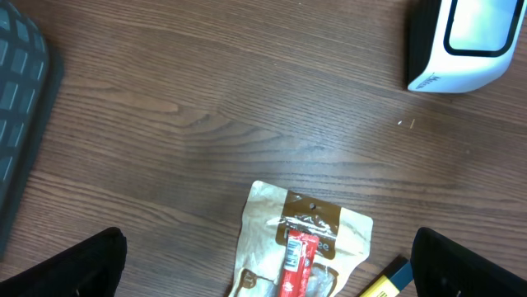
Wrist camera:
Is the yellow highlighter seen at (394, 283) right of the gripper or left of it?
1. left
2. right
2.
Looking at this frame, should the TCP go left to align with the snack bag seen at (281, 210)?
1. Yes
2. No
2.
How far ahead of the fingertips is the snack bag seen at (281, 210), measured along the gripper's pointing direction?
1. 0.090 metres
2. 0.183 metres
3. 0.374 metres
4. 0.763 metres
2.
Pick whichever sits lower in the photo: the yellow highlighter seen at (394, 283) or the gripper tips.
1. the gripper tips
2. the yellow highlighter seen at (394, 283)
2.
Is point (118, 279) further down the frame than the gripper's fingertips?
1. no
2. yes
2.
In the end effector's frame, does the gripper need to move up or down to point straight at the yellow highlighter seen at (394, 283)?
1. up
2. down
2.
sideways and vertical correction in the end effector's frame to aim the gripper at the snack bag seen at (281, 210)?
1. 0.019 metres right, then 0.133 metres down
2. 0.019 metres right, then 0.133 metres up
1.
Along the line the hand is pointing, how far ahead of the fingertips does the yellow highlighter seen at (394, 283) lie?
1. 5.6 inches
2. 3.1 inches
1.
